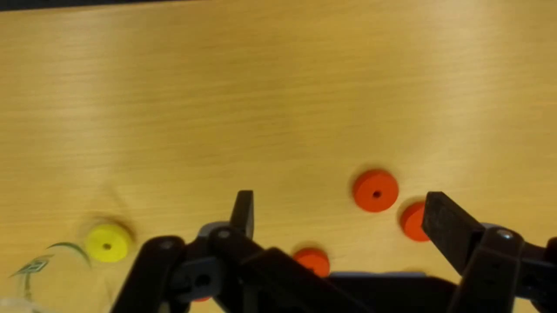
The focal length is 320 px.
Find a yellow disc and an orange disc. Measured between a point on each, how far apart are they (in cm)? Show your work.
Yellow disc: pixel (107, 239), depth ≈ 27.9 cm
Orange disc: pixel (376, 186), depth ≈ 26.3 cm
Offset across the image ≈ 23.5 cm
Depth offset = 27.9 - 26.3 = 1.6 cm
Distance = sqrt(offset across the image^2 + depth offset^2) = sqrt(23.5^2 + 1.6^2) = 23.6 cm
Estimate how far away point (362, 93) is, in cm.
23.9
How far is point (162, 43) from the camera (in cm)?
22.3
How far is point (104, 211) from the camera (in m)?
0.28
